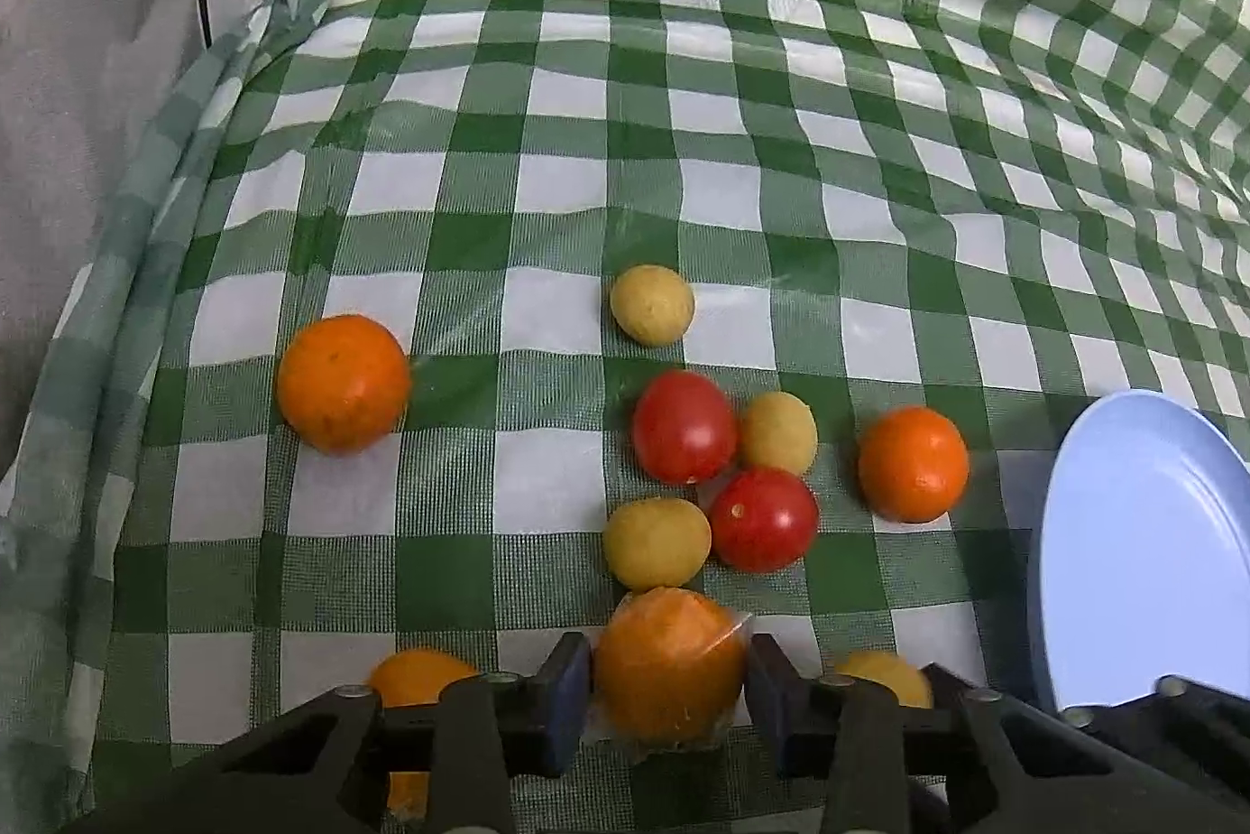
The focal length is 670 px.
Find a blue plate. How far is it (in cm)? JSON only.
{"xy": [1163, 562], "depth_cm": 23.2}
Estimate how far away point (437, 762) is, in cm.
7.4
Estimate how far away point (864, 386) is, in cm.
23.2
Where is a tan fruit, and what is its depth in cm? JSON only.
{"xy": [652, 301], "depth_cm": 19.8}
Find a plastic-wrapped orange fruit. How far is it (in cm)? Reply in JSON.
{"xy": [672, 652], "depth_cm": 13.6}
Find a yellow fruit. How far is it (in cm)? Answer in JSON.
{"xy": [657, 542], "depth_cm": 17.0}
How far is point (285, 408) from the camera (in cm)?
15.7
